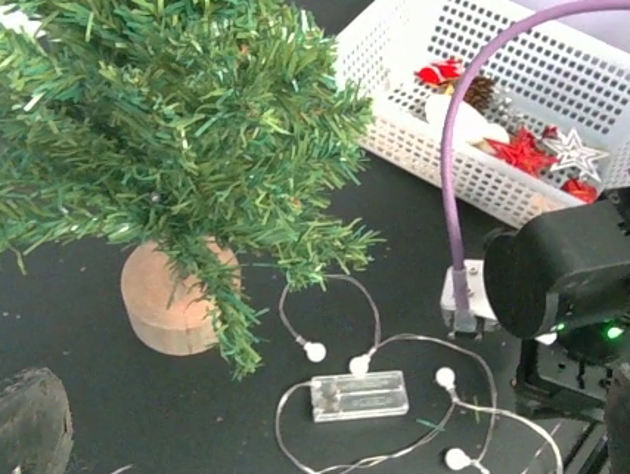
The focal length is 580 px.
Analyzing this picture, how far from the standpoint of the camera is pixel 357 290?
545mm

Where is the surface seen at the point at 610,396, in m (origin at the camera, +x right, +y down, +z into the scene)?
(0.048, 0.026, 0.094)

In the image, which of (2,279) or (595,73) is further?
(595,73)

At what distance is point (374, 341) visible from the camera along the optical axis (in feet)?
1.697

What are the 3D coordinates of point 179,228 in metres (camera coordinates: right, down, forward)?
(-0.086, -0.006, 0.374)

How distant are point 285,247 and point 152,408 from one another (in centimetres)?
21.8

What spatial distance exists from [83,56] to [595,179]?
0.561 m

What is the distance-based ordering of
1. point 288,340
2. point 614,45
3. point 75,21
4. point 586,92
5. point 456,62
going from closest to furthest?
point 75,21, point 288,340, point 586,92, point 456,62, point 614,45

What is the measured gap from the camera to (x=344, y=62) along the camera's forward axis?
1.947 feet

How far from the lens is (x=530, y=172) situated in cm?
63.3

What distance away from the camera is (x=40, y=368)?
47.5 centimetres

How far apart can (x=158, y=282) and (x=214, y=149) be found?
0.226 m

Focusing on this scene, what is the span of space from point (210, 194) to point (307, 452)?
24.5cm

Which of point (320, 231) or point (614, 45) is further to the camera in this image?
point (614, 45)

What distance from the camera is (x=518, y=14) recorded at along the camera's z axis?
2.170ft

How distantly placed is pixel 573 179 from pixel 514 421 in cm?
26.5

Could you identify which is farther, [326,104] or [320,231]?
[320,231]

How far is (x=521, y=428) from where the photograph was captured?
48.7 cm

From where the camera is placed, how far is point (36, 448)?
8.9cm

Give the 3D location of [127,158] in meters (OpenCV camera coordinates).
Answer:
(-0.102, -0.043, 0.318)

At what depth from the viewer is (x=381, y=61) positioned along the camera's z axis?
26.22 inches

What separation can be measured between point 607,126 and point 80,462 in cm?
64.6

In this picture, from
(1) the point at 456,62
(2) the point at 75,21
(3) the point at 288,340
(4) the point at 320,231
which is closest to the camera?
(2) the point at 75,21
